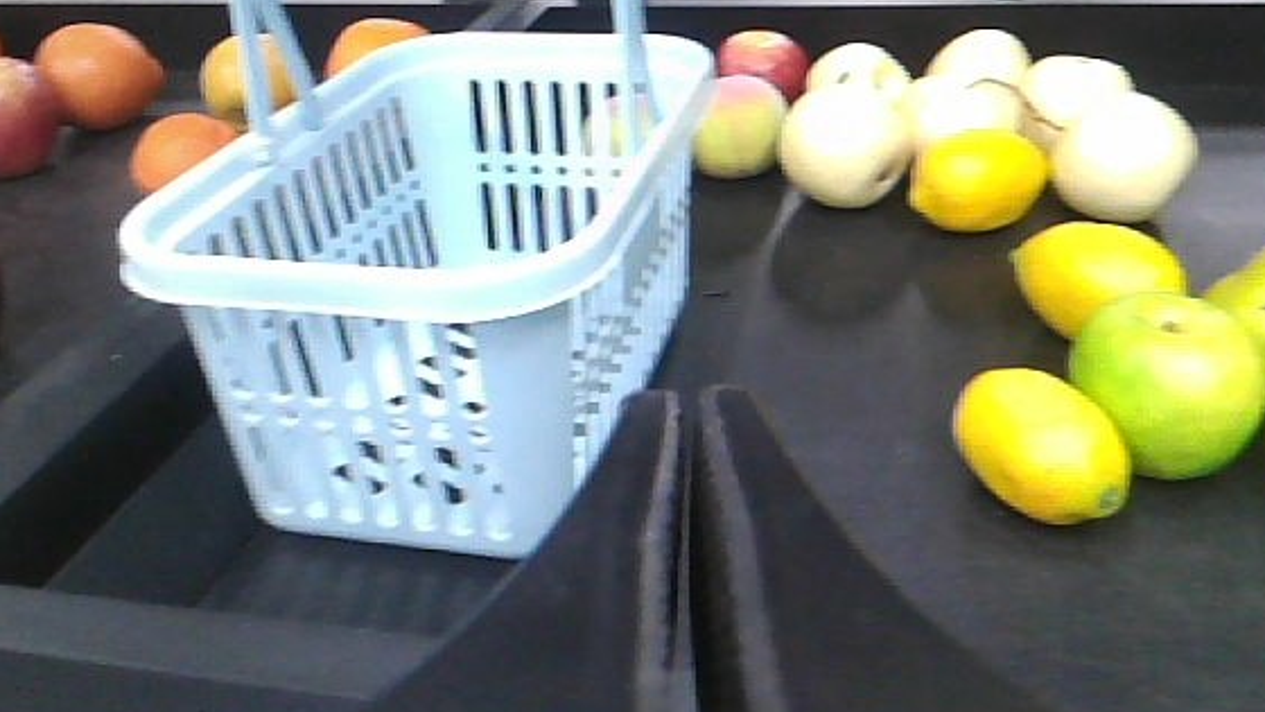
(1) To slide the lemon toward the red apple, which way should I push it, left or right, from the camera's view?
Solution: Left
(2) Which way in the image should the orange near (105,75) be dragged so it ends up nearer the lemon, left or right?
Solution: Right
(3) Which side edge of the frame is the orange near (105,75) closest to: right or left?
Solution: Left
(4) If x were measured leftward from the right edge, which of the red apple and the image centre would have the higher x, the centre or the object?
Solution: The object
